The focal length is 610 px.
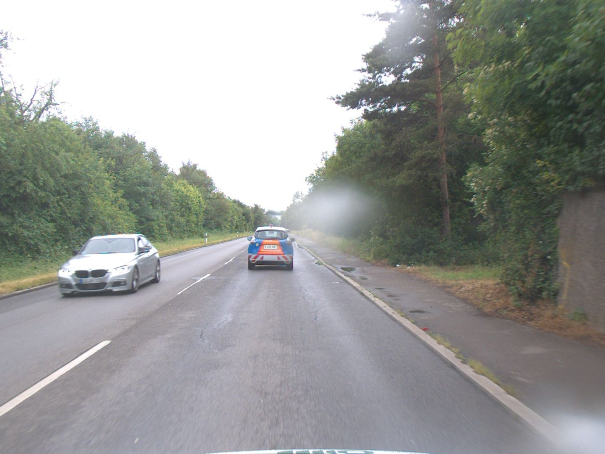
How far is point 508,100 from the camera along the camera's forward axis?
29.3 ft

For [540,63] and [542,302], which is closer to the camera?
[540,63]

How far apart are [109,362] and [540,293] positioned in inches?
261

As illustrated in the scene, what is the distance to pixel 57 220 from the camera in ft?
94.7

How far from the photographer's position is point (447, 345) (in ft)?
25.4

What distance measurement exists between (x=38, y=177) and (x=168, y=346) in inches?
894

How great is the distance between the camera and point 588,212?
8686 millimetres

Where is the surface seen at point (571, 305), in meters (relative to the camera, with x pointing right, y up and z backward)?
(3.93, -1.10, -8.99)

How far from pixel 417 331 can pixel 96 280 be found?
9.03 metres

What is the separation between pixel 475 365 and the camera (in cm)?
663

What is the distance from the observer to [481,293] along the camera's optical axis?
40.8ft

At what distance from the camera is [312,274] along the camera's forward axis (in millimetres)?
20258

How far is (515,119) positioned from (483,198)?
5.43ft

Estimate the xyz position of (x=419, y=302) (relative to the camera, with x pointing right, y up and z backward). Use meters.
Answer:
(2.32, -1.42, -12.11)

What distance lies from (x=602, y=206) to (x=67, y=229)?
26.7m

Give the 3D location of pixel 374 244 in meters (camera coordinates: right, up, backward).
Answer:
(3.21, -0.73, -27.20)

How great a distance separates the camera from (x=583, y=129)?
8.16m

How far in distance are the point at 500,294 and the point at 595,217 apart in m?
3.55

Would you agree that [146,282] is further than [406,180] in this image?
No

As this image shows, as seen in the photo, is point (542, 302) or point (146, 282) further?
point (146, 282)

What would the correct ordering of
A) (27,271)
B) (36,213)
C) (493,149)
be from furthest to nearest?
(36,213) → (27,271) → (493,149)

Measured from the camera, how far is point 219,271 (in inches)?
853

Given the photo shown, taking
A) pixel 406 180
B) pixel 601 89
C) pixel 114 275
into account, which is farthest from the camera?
pixel 406 180
